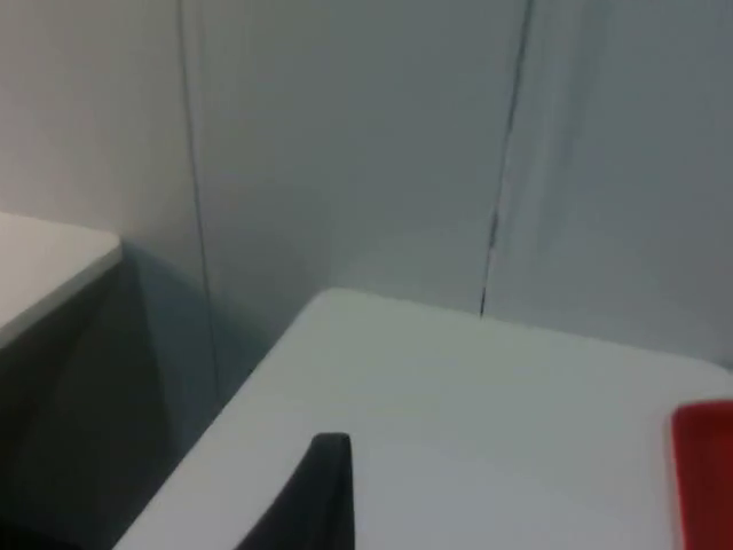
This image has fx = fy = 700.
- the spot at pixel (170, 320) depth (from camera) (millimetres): 1049
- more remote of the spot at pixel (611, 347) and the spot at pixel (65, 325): spot at pixel (65, 325)
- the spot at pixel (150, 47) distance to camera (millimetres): 837
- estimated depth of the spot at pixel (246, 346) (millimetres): 1028
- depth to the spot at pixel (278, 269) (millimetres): 942
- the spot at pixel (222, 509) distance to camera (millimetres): 596
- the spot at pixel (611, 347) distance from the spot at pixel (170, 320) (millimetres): 622
